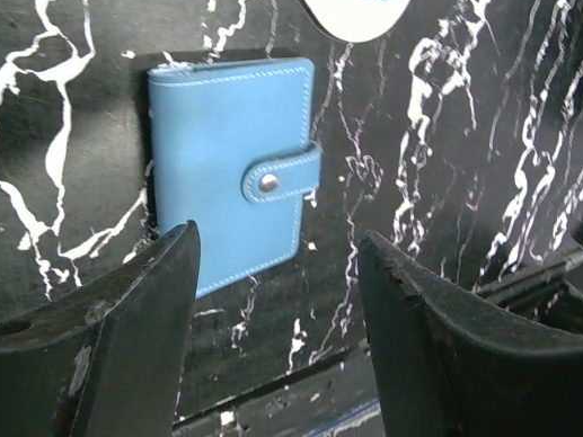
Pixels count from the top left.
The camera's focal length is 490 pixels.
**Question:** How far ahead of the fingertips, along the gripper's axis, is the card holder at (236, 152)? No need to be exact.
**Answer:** The remaining forward travel before the fingers are even with the card holder is 57 mm.

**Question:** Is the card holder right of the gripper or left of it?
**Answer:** To center on the card holder, the arm must translate left.

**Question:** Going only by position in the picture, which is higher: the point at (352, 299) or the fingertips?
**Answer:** The fingertips are higher in the picture.

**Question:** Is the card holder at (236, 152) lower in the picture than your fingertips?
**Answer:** No.

